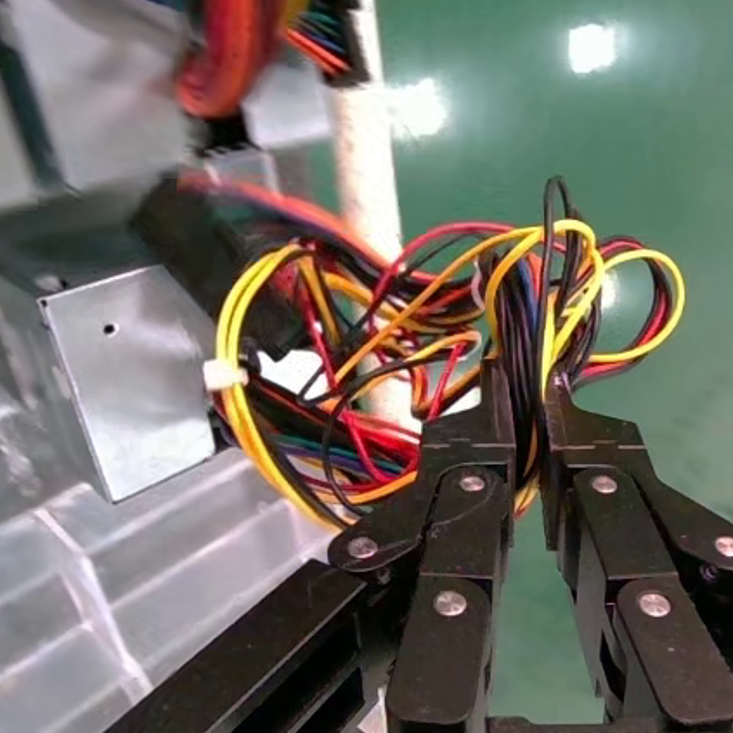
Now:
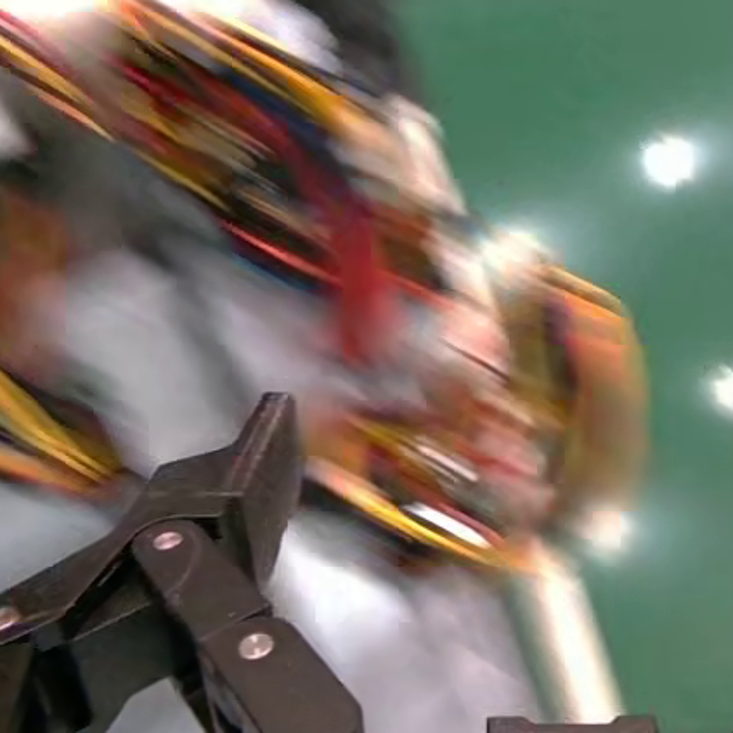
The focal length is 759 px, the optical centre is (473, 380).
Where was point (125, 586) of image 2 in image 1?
on the gripper
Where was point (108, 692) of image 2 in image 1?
on the gripper
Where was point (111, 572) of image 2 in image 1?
on the gripper
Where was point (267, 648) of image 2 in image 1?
on the gripper
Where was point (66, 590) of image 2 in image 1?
on the gripper
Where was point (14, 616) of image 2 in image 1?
on the gripper
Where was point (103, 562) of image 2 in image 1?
on the gripper
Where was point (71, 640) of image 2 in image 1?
on the gripper
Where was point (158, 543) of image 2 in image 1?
on the gripper
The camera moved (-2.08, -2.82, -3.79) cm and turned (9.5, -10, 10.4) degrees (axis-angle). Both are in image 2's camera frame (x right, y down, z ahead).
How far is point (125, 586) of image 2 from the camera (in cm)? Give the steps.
Same point in image 1: it moves with the camera, so can't triangulate
Estimated depth ≈ 9.9 cm
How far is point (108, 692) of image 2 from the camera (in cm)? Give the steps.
Same point in image 1: it moves with the camera, so can't triangulate
Estimated depth ≈ 9.7 cm
